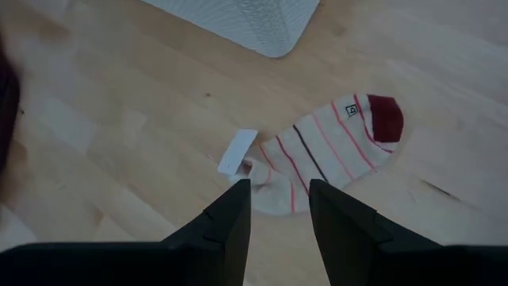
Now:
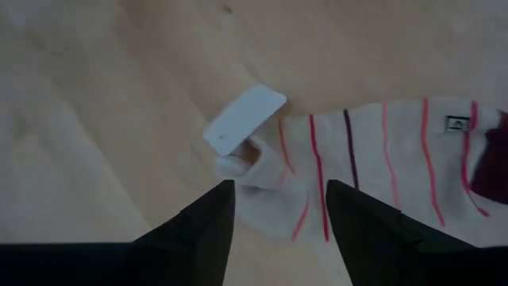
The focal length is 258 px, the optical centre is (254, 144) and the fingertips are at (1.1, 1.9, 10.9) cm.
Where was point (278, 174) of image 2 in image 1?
[267, 174]
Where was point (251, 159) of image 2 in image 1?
[249, 172]
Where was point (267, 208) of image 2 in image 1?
[269, 198]
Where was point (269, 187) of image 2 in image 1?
[262, 182]
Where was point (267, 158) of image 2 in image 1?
[257, 166]
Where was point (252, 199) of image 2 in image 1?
[258, 194]
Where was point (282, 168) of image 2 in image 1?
[268, 170]
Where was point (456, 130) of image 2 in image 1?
[354, 112]
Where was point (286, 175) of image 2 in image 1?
[273, 173]
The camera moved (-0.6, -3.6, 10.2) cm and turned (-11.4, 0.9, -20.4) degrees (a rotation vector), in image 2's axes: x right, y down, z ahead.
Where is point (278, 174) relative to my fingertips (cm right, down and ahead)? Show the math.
In image 1: (267, 174)
Lens distortion: small
With the camera's turn undone = (267, 174) rotated by (11.4, -0.9, 20.4) degrees = (261, 125)
Shift in y = 125 - 174 = -49 px
Pixels from centre = 125 - 144 = -19 px
Depth = (focal length * move down - pixels from centre * move ahead) / shift = (258 * (-3.6) - (-19) * 10.2) / (-49) = (-928.8 - (-193.8)) / (-49) = -735 / (-49) = 15.0 cm
Right of the camera = (x - centre x) * depth / focal length = (278 - 254) * 15.0 / 258 = 1.4 cm
Down from the camera = (y - centre y) * depth / focal length = (174 - 144) * 15.0 / 258 = 1.7 cm
Offset = (right, down, depth) - fingertips = (1.4, 1.7, 15.0) - (1.1, 1.9, 10.9) = (0.3, -0.2, 4.1) cm
Is that point where the fingertips would close? no
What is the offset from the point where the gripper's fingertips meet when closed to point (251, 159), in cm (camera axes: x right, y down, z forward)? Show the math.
In image 1: (249, 172)
Lens distortion: small
With the camera's turn undone = (249, 172) rotated by (11.4, -0.9, 20.4) degrees = (245, 117)
Shift in y = 117 - 159 = -42 px
Pixels from centre = 117 - 144 = -27 px
Depth = (focal length * move down - pixels from centre * move ahead) / shift = (258 * (-3.6) - (-27) * 10.2) / (-42) = (-928.8 - (-275.4)) / (-42) = -653.4 / (-42) = 15.6 cm
Right of the camera = (x - centre x) * depth / focal length = (251 - 254) * 15.6 / 258 = -0.2 cm
Down from the camera = (y - centre y) * depth / focal length = (159 - 144) * 15.6 / 258 = 0.9 cm
Offset = (right, down, depth) - fingertips = (-0.2, 0.9, 15.6) - (1.1, 1.9, 10.9) = (-1.3, -1.0, 4.7) cm
Is that point where the fingertips would close? no
